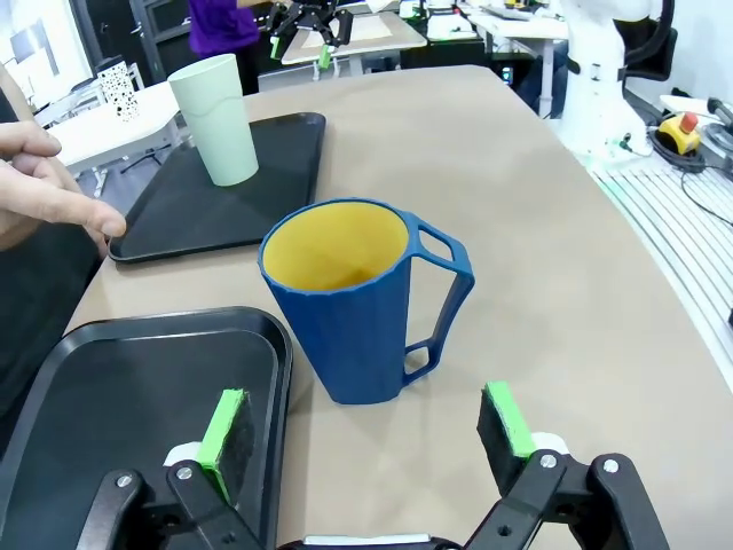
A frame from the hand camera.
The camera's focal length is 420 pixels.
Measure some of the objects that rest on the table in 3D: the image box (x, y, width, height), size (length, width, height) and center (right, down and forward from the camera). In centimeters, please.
1. blue mug: [259, 198, 215, 206], [18.9, 9.7, 11.6], [3.1, -0.5, 26.5] cm

